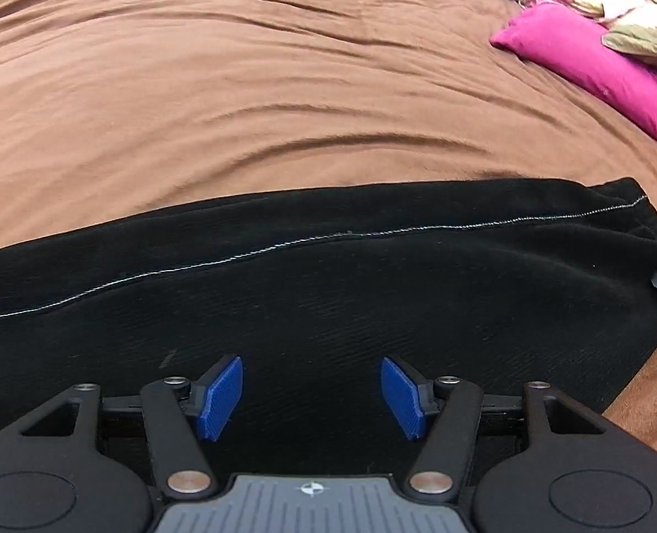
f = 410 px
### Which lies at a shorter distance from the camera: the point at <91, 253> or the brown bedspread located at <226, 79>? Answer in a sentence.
The point at <91, 253> is nearer the lens.

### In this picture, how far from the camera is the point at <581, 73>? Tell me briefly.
54.2 centimeters or so.

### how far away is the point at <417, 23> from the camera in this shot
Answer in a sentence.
The depth is 58.2 centimeters.

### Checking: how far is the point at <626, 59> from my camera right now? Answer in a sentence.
It's 56.8 centimeters away.

